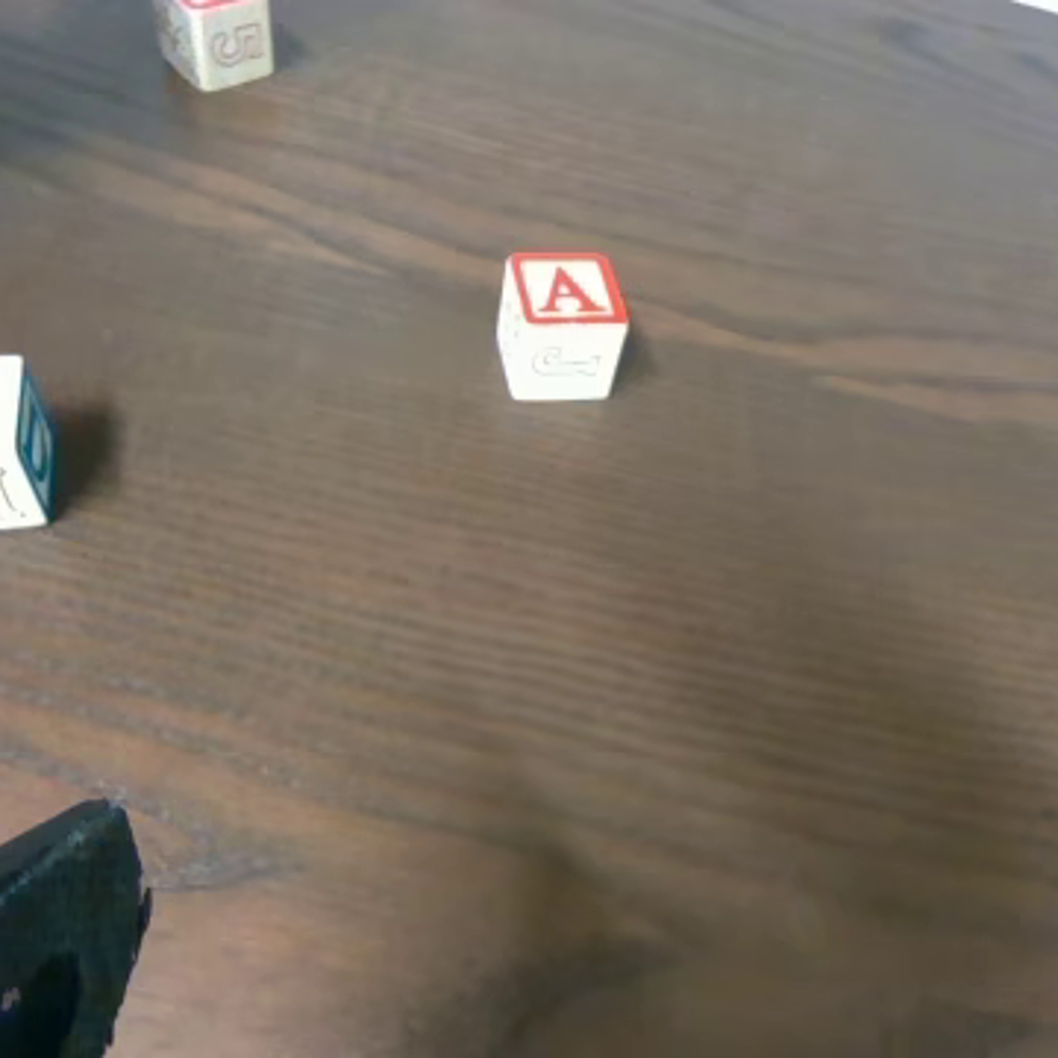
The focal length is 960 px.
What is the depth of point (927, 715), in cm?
24.0
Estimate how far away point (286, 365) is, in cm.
26.9
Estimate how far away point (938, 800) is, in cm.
22.7
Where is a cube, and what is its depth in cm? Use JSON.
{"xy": [559, 307], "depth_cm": 25.8}
